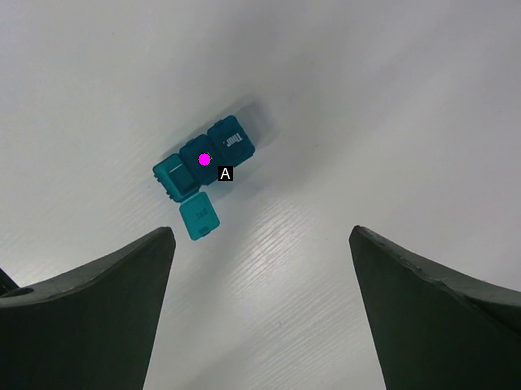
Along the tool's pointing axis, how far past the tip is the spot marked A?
~0.119 m

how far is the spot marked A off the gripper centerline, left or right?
left 0.051 m

